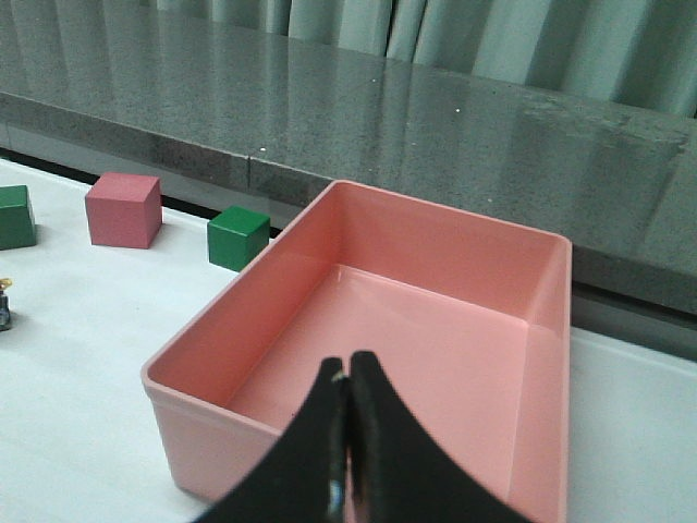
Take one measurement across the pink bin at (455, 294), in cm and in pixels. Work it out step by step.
True size: about 25.5 cm
Edges: (180, 333), (567, 359)
Size in pixels = sqrt((567 - 180)^2 + (359 - 333)^2) = 388 px
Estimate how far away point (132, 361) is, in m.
0.451
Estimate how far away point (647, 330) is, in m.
0.539
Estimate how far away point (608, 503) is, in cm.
38.7
